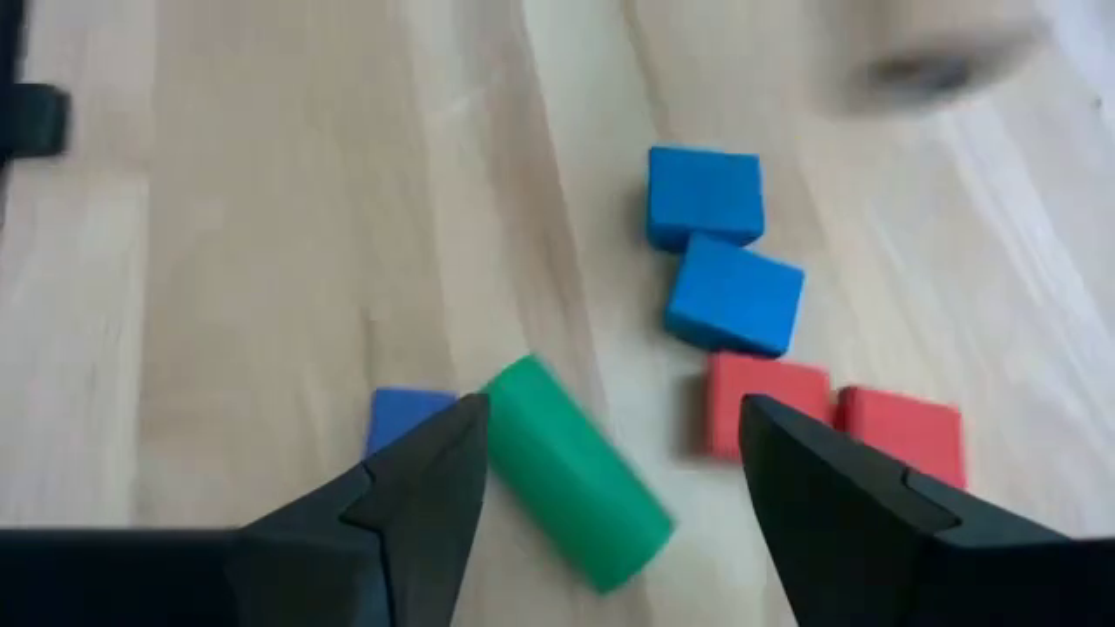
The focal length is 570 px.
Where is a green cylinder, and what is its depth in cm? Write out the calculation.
Position in the image: (575, 471)
Edge pixels: (490, 383), (642, 567)
Size in the image = √((642 - 490)² + (567 - 383)²) = 239 px
Actual size ≈ 6.2 cm
Depth = focal length · actual size / size in the image = 570 · 6.2 / 239 = 14.8 cm
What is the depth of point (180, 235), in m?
0.182
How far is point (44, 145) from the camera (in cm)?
18.4
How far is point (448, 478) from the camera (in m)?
0.078
